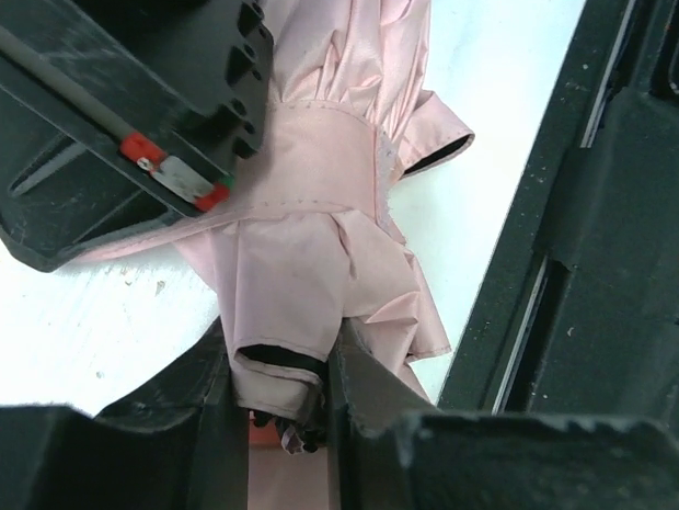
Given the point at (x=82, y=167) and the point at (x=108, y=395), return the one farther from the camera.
The point at (x=108, y=395).

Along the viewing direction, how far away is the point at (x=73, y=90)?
70 mm.

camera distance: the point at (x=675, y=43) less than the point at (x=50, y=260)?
No.

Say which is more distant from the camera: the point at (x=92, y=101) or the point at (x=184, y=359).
The point at (x=184, y=359).

